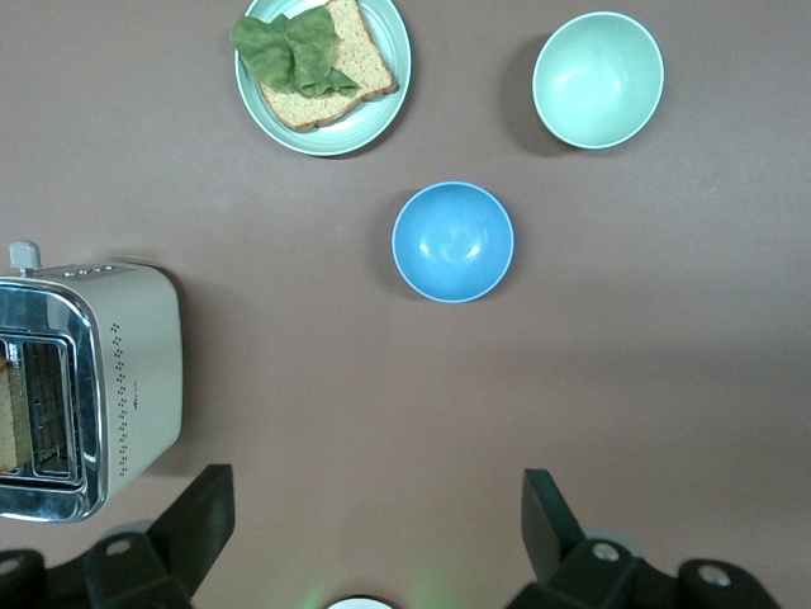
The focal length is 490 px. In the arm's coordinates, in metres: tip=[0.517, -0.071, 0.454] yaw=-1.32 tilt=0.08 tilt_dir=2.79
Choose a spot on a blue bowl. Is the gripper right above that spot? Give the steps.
Blue bowl: pixel (451, 237)
Going straight down, the gripper lands at: (417, 303)
Error right in the image ≈ 0.042 m
Error up in the image ≈ 0.081 m
Image right, in the arm's axes = (cos(yaw), sin(yaw)) = (cos(-1.32), sin(-1.32)) = (0.248, -0.969)
Image up, in the arm's axes = (-sin(yaw), cos(yaw)) = (0.969, 0.248)
Move = error right × image right + error up × image up = 0.042 × (0.248, -0.969) + 0.081 × (0.969, 0.248) = (0.089, -0.021) m
Target = tip + move = (0.517, -0.071) + (0.089, -0.021) = (0.606, -0.092) m
Distance to move = √(0.089² + (-0.021)²) = 0.091 m
Lined up (within 0.02 m)? 0.091 ≥ 0.02, so no
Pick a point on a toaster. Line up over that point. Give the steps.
Toaster: pixel (91, 349)
Going straight down, the gripper lands at: (417, 303)
Error right in the image ≈ -0.306 m
Error up in the image ≈ -0.014 m
Image right, in the arm's axes = (cos(yaw), sin(yaw)) = (cos(-1.32), sin(-1.32)) = (0.248, -0.969)
Image up, in the arm's axes = (-sin(yaw), cos(yaw)) = (0.969, 0.248)
Move = error right × image right + error up × image up = -0.306 × (0.248, -0.969) + (-0.014) × (0.969, 0.248) = (-0.089, 0.293) m
Target = tip + move = (0.517, -0.071) + (-0.089, 0.293) = (0.428, 0.222) m
Distance to move = √((-0.089)² + 0.293²) = 0.306 m
Lined up to begin with (within 0.02 m)? 0.306 ≥ 0.02, so no
